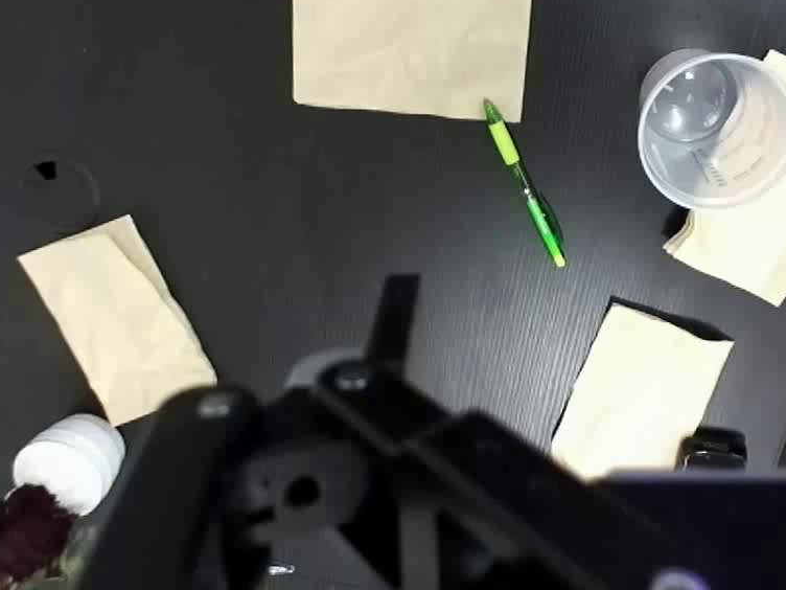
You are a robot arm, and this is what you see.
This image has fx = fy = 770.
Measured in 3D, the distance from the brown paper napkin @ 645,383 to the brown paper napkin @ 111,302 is 443 millimetres.
